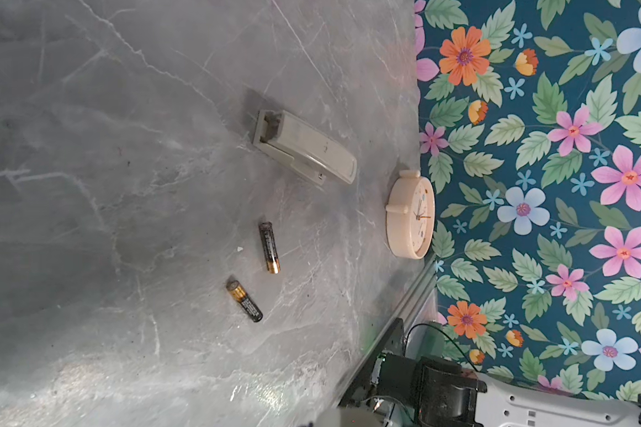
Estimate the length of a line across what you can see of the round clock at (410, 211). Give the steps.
Actual span: about 12.6 cm
Endpoints: (409, 257), (411, 170)
Span in pixels = sqrt((411 - 409)^2 + (257 - 170)^2) = 87 px
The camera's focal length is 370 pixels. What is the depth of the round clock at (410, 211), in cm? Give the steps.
Depth = focal length * actual span / span in pixels = 370 * 12.6 / 87 = 53.6 cm
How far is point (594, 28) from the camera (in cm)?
54.8
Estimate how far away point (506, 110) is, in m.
0.64
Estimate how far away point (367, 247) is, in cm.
51.0
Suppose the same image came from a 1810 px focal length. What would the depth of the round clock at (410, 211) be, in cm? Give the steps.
Depth = focal length * actual span / span in pixels = 1810 * 12.6 / 87 = 262.1 cm
